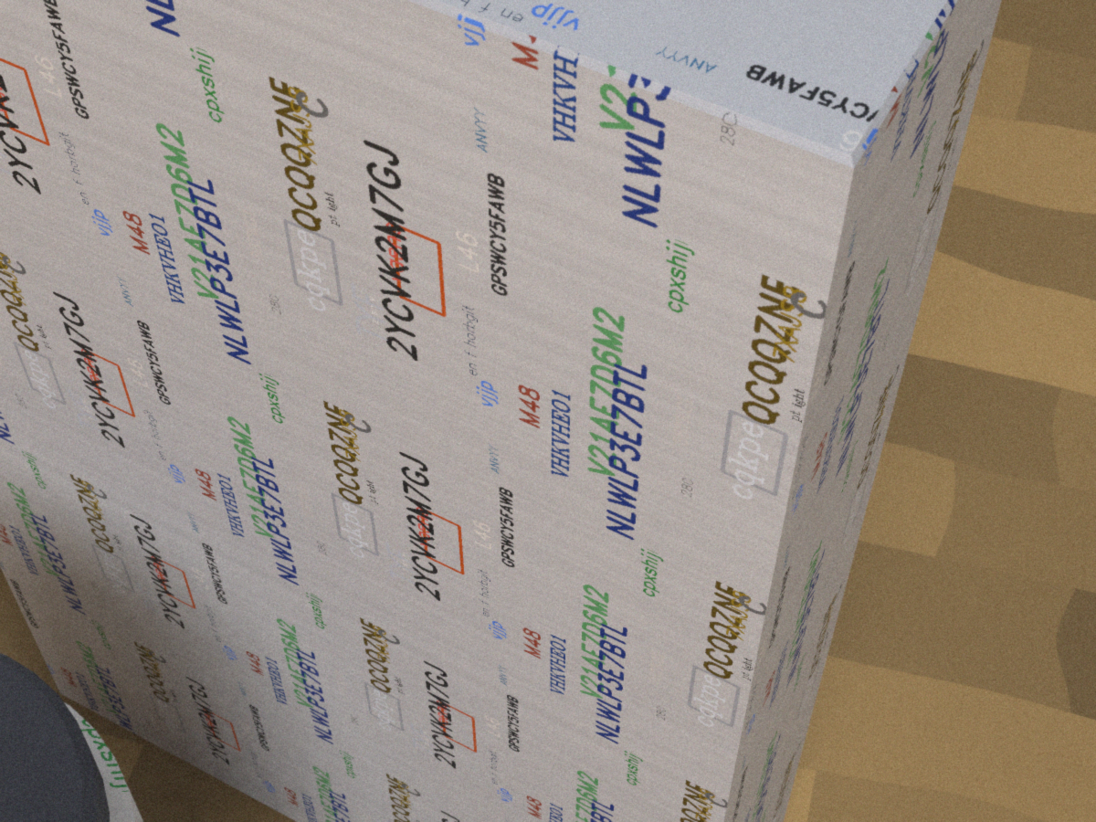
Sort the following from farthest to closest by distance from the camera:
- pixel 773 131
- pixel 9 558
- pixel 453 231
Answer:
pixel 9 558, pixel 453 231, pixel 773 131

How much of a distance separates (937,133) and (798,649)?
11.8 cm

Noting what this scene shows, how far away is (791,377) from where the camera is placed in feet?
0.693

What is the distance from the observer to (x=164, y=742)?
44.5 centimetres

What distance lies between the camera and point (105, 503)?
1.143 feet

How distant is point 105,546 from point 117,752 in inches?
4.12

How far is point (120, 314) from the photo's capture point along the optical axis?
28.6 cm

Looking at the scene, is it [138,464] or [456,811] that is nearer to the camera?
[138,464]

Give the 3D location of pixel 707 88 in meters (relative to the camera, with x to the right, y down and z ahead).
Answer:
(0.017, -0.034, 0.187)

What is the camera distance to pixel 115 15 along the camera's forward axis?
0.742 ft

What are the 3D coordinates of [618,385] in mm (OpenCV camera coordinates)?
(9, -3, 231)

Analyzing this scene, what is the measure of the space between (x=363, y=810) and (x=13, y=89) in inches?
8.27

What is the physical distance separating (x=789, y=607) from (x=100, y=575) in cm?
16.9

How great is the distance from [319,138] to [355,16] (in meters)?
0.024

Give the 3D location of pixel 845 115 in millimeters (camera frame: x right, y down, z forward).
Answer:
(31, -31, 184)

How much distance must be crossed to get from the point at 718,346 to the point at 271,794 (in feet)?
0.840

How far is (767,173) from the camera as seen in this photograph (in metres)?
0.188

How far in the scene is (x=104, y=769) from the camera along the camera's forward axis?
31.9 cm

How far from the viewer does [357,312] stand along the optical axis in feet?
0.819

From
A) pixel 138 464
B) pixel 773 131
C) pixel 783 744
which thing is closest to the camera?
pixel 773 131

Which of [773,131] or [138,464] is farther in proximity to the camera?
[138,464]

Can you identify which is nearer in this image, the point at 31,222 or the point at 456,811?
the point at 31,222

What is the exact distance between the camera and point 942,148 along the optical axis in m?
0.229
